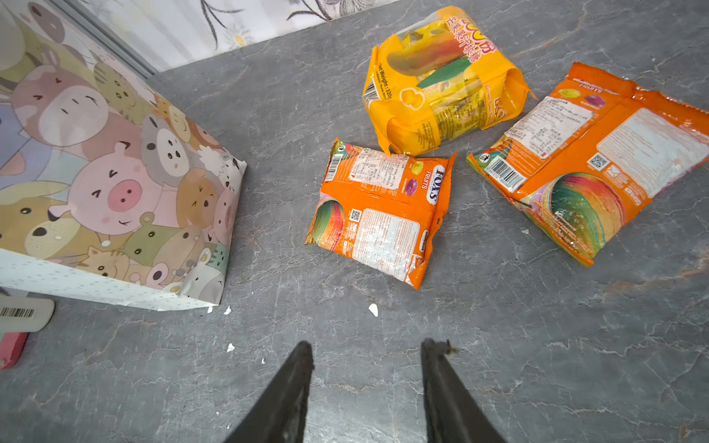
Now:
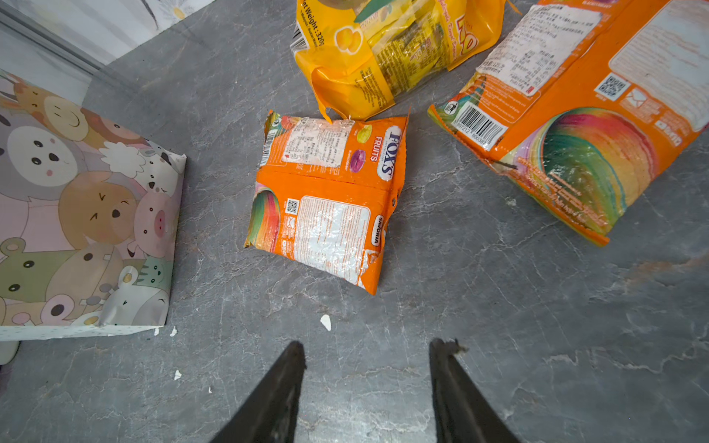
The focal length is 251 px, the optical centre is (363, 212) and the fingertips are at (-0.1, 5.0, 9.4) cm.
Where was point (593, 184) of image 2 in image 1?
[584, 224]
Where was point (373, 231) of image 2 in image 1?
[421, 241]
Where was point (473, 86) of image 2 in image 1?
[502, 145]
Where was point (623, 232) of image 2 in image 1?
[602, 259]
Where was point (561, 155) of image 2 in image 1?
[563, 202]
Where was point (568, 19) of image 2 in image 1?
[571, 111]
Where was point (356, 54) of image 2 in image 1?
[418, 110]
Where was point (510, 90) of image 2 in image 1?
[529, 152]
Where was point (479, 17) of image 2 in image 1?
[507, 96]
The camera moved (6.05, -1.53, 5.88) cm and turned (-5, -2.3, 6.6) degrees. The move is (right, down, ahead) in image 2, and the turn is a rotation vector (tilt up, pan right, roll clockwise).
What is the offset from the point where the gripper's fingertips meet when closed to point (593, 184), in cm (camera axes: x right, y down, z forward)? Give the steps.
In image 1: (584, 224)
Lens distortion: small
With the camera's turn undone = (584, 224) rotated by (5, 2.3, -6.6) degrees = (602, 175)
Shift in x = 602 - 593 = 9 px, too small to triangulate
Estimated depth ~ 13.9 cm
Right of the camera = (x - centre x) * depth / focal length = (593 - 363) * 13.9 / 251 = 12.7 cm
Down from the camera = (y - centre y) * depth / focal length = (184 - 212) * 13.9 / 251 = -1.6 cm
Offset = (right, down, depth) - fingertips = (12.7, -1.6, 13.9) - (-0.1, 5.0, 9.4) = (12.8, -6.6, 4.5) cm
Would the fingertips close on that exact spot? no
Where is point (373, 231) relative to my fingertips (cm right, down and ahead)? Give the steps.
In image 1: (421, 241)
Lens distortion: small
With the camera's turn undone = (421, 241) rotated by (5, 2.3, -6.6) degrees = (433, 212)
Shift in x = 433 - 373 = 60 px
Pixels from centre = 433 - 363 = 70 px
Depth = (focal length * move right - pixels from centre * move ahead) / shift = (251 * 6.05 - 70 * 5.88) / 60 = (1518.55 - 411.6) / 60 = 1106.95 / 60 = 18.4 cm
Right of the camera = (x - centre x) * depth / focal length = (373 - 363) * 18.4 / 251 = 0.7 cm
Down from the camera = (y - centre y) * depth / focal length = (231 - 212) * 18.4 / 251 = 1.4 cm
Offset = (right, down, depth) - fingertips = (0.7, 1.4, 18.4) - (-0.1, 5.0, 9.4) = (0.8, -3.6, 9.0) cm
Would the fingertips close on that exact spot? no
